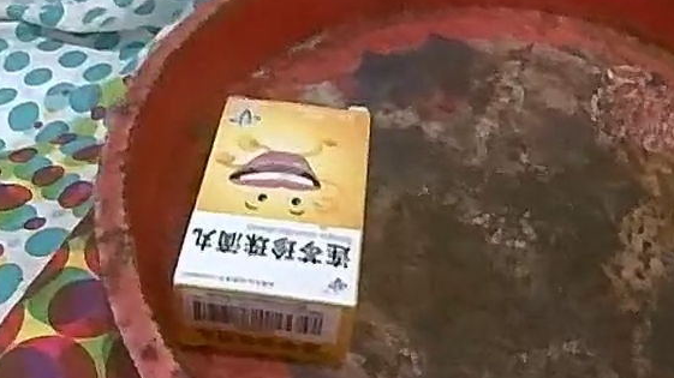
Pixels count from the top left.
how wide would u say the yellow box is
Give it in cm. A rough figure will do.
5 centimeters.
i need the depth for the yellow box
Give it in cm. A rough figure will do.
21 centimeters.
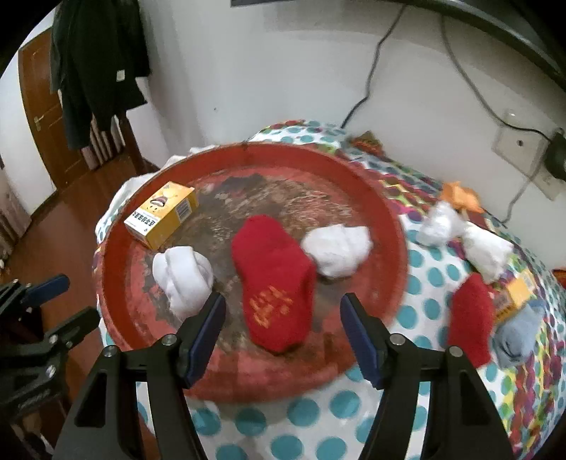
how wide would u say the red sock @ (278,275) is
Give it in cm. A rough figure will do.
6 centimeters.
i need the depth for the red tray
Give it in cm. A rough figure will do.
29 centimeters.
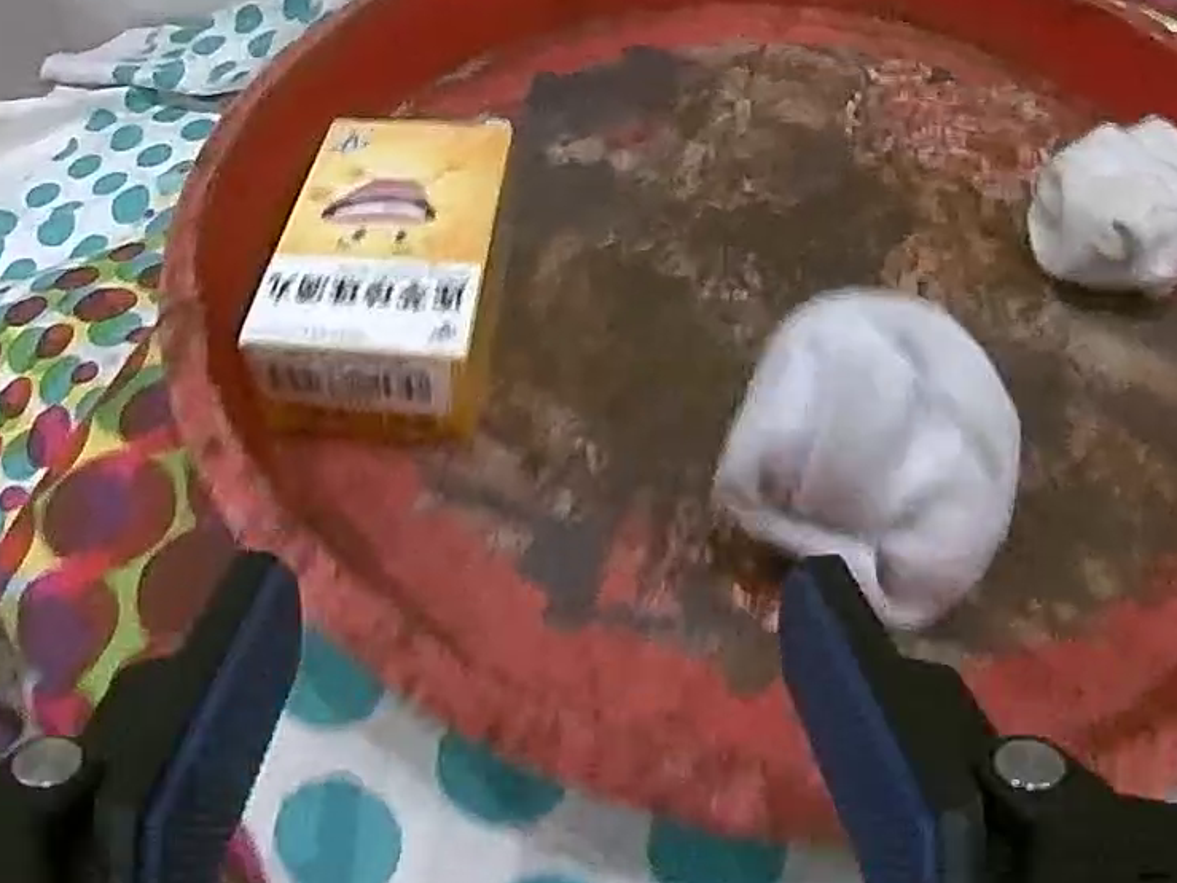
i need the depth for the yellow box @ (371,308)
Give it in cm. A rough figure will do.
21 centimeters.
